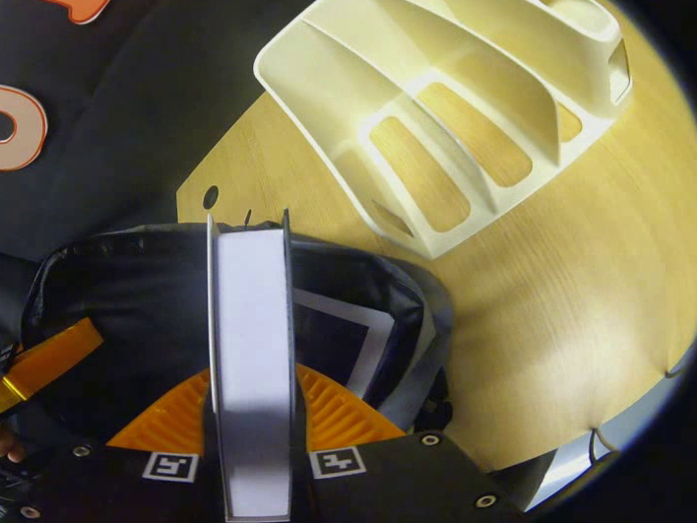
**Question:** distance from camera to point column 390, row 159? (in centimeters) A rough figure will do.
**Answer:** About 37 centimeters.

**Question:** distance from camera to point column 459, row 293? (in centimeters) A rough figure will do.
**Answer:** About 30 centimeters.

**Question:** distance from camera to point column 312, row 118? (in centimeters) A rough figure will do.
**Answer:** About 30 centimeters.

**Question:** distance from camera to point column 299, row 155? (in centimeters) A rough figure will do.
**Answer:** About 47 centimeters.

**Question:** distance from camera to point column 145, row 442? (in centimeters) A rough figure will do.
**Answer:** About 7 centimeters.

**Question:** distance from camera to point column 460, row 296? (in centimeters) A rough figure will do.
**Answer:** About 30 centimeters.

